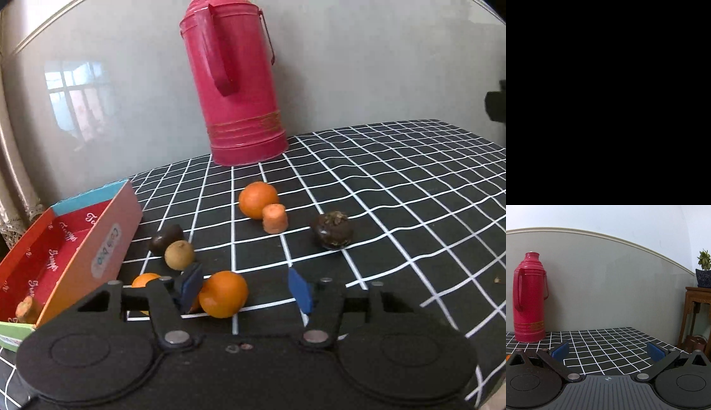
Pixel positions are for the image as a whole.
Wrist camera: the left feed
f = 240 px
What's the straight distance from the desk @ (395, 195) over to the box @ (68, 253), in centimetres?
43.7 centimetres.
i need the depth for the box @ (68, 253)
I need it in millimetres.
264 millimetres.
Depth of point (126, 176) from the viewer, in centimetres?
53.9 centimetres.
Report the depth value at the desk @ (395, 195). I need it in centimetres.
23.3 centimetres.
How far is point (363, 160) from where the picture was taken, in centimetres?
33.0 centimetres.
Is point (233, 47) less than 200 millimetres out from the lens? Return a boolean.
False
